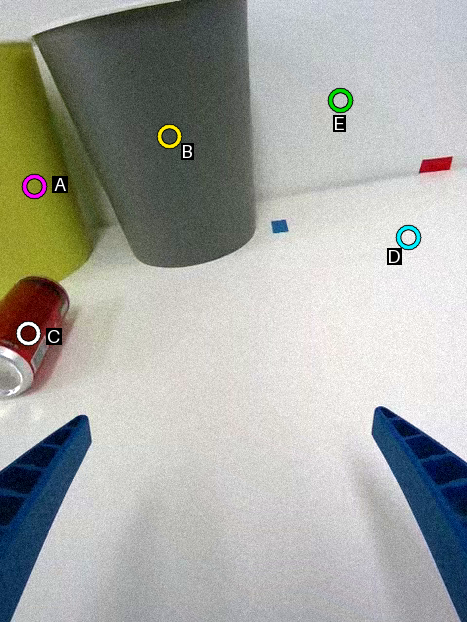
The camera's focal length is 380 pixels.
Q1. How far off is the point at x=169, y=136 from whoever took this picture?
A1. 0.338 m or so.

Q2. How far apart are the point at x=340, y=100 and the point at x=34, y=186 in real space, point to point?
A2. Close to 0.383 m.

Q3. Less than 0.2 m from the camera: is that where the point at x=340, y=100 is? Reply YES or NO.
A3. NO

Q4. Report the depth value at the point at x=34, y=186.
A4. 0.390 m.

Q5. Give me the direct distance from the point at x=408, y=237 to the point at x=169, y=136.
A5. Around 0.262 m.

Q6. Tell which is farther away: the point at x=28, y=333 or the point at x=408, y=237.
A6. I'd go with the point at x=408, y=237.

